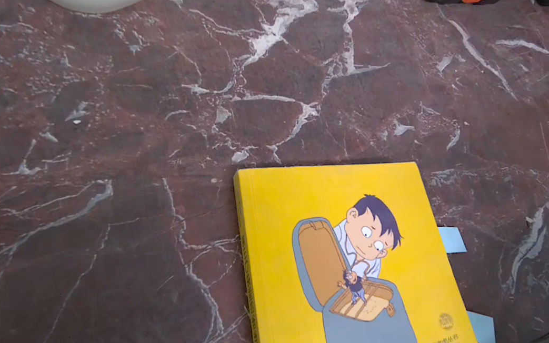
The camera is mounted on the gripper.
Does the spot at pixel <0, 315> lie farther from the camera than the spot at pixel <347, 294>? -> no
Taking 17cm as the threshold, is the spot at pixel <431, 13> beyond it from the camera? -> yes
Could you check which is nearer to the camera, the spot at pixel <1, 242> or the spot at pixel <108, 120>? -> the spot at pixel <1, 242>
